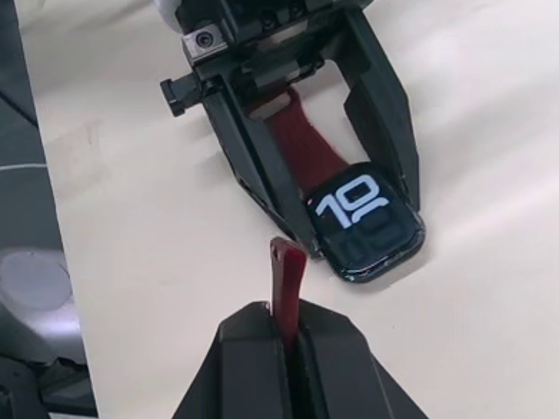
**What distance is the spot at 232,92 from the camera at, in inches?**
Approx. 7.7 in.

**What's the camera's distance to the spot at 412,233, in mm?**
Approx. 188 mm.

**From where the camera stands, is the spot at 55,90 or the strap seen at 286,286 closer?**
The strap seen at 286,286.

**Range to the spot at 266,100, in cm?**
Approx. 22.9 cm.

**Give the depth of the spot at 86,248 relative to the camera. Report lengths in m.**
Approx. 0.234 m.

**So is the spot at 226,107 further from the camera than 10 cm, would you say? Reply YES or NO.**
YES.

